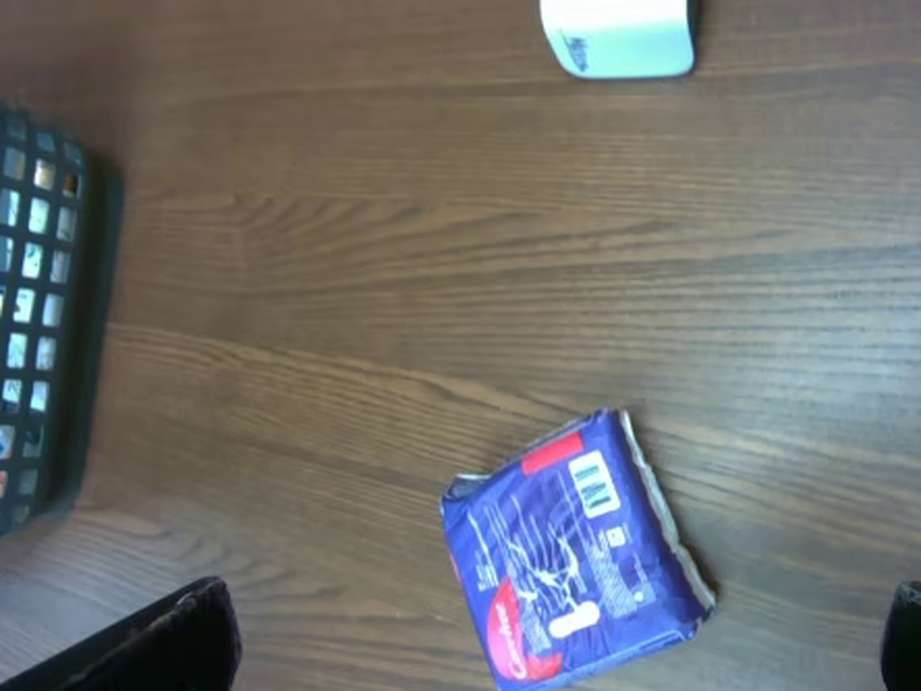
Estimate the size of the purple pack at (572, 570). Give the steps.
Actual size ≈ 12.1 cm
Opposite edges: (521, 458), (616, 666)
Size in pixels = √((616 - 521)² + (666 - 458)²) = 229 px
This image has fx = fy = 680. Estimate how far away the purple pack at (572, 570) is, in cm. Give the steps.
Depth = focal length · actual size / size in pixels = 680 · 12.1 / 229 = 35.9 cm
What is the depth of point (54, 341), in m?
0.566
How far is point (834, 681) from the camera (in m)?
0.364
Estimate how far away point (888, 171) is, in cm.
37.7
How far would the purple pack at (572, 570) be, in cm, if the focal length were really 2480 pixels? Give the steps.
Depth = focal length · actual size / size in pixels = 2480 · 12.1 / 229 = 131.0 cm
